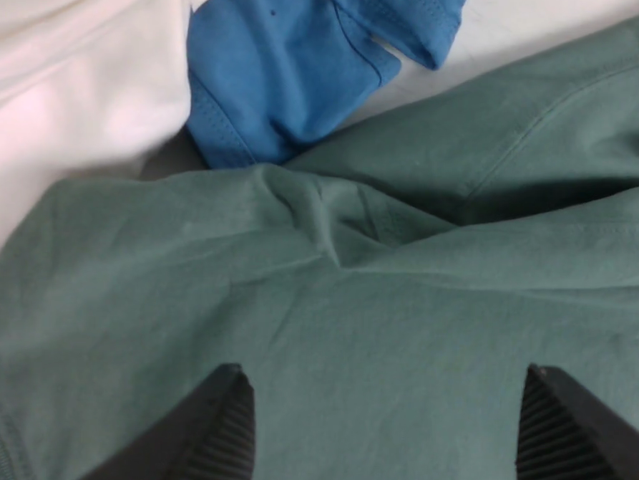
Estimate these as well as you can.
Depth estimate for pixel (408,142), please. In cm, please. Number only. 21.9
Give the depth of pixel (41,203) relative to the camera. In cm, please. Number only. 19.8
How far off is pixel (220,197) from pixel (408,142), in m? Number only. 0.067
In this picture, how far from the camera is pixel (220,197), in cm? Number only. 19.6
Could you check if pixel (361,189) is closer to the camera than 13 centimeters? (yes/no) No.
